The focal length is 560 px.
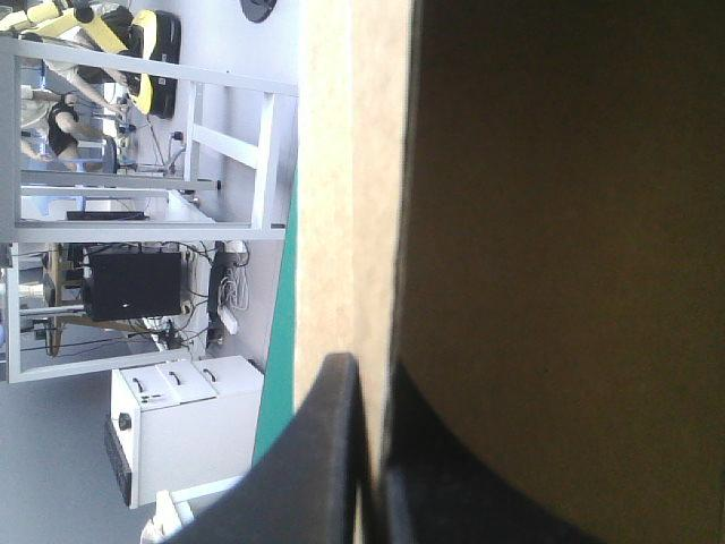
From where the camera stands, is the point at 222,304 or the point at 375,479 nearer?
the point at 375,479

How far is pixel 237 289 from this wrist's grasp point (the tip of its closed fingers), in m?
2.739

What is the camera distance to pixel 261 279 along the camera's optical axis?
8.413 feet

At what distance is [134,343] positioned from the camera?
11.104ft

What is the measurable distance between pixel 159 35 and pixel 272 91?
187.5 centimetres

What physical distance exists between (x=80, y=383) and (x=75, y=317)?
0.892 meters

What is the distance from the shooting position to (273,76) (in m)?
2.507

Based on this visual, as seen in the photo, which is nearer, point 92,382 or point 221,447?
point 221,447

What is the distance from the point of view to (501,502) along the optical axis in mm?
65

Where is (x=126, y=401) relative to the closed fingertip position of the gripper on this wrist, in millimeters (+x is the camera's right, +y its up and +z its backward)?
(-869, -560, -1995)

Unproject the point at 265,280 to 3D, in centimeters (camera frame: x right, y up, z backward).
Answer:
(-41.8, -16.5, -252.9)

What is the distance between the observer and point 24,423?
122.30 inches

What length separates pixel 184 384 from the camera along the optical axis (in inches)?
87.93

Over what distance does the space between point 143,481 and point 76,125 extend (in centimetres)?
267.8

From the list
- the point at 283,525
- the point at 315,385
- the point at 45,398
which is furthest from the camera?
the point at 45,398

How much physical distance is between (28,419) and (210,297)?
131.1 centimetres

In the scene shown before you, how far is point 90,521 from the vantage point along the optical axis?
101.93 inches

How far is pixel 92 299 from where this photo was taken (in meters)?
2.669

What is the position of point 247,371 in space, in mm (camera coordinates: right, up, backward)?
(-483, -556, -2453)

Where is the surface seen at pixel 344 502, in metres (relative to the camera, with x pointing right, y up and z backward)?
(-0.002, -0.031, -0.068)

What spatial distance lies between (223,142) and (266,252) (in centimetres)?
56.2

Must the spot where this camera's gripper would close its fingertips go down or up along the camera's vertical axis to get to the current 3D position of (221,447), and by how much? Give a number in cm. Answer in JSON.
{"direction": "down", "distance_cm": 76.3}

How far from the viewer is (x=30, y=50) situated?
5.092 ft

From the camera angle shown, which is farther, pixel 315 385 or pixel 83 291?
pixel 83 291

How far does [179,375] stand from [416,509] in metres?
2.421

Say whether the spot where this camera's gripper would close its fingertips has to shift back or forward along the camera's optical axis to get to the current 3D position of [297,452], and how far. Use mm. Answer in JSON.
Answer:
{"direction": "back", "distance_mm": 41}

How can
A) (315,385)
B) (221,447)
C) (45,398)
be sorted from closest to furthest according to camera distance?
(315,385), (221,447), (45,398)
